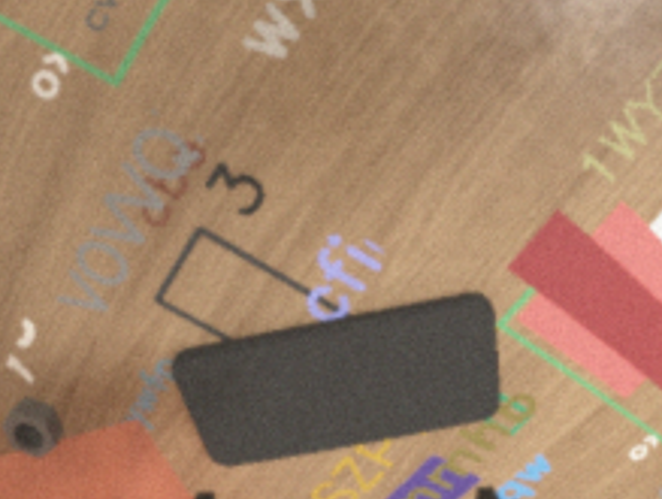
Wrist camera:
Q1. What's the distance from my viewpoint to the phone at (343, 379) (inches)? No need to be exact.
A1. about 10 in

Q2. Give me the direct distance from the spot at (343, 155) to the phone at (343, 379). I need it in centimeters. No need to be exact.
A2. about 10 cm

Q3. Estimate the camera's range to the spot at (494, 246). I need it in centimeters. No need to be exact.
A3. about 24 cm

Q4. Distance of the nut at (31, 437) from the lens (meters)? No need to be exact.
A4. about 0.27 m

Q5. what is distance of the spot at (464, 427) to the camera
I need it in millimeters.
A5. about 282 mm

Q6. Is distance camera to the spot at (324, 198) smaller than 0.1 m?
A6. nope

